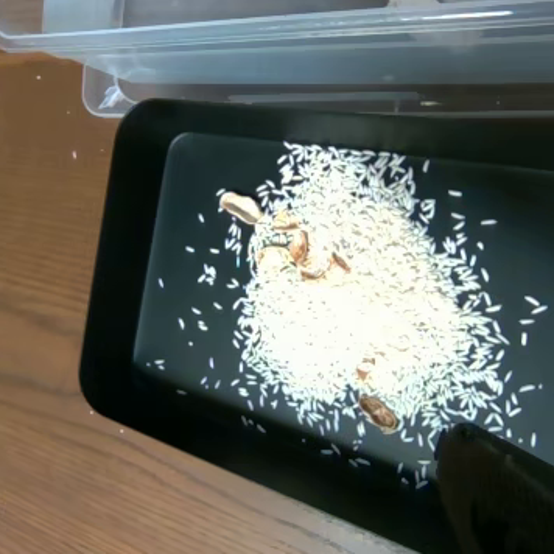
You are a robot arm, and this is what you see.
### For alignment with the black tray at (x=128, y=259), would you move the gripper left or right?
Left

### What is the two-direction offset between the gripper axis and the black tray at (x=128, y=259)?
0.050 m left, then 0.059 m down

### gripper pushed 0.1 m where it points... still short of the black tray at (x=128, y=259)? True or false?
True

